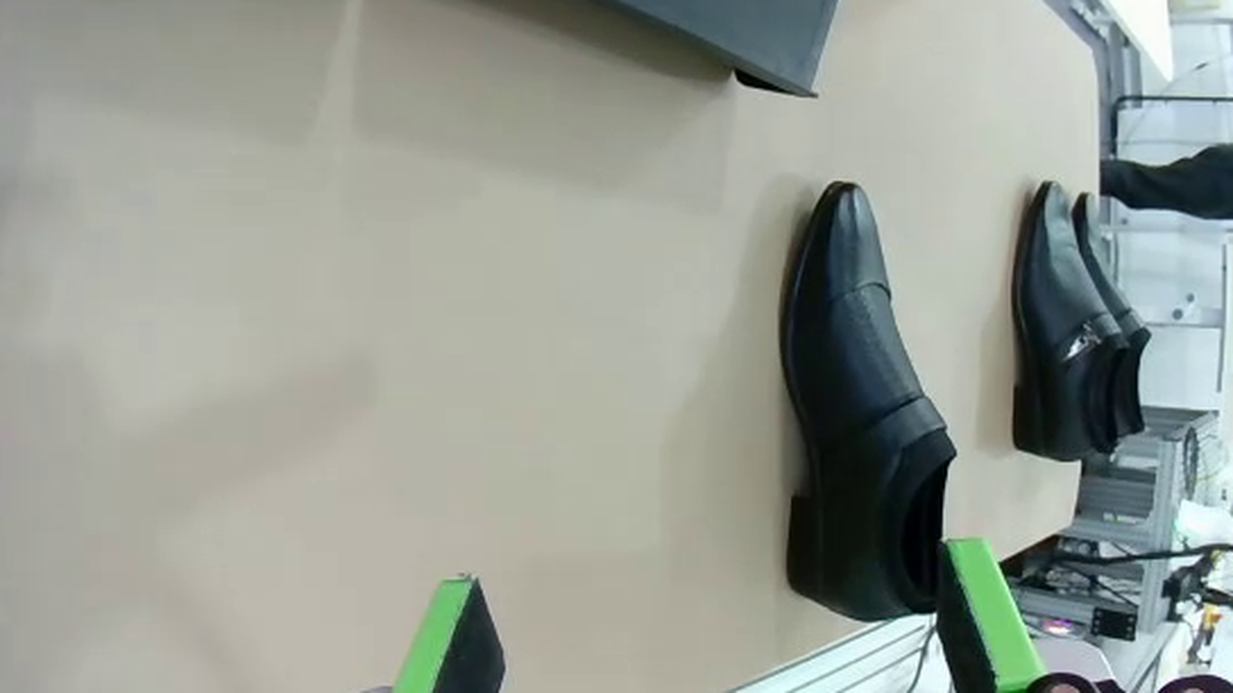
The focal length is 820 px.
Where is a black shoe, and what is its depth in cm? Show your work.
Location: (878, 449)
Edges: (862, 190), (874, 618)
Apparent size = sqrt((874 - 862)**2 + (618 - 190)**2) = 428 px
Real size ~ 26.1 cm
Depth = focal length * real size / apparent size = 820 * 26.1 / 428 = 50.0 cm
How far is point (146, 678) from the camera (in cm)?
24.6
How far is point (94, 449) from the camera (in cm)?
23.3
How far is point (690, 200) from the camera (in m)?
0.436
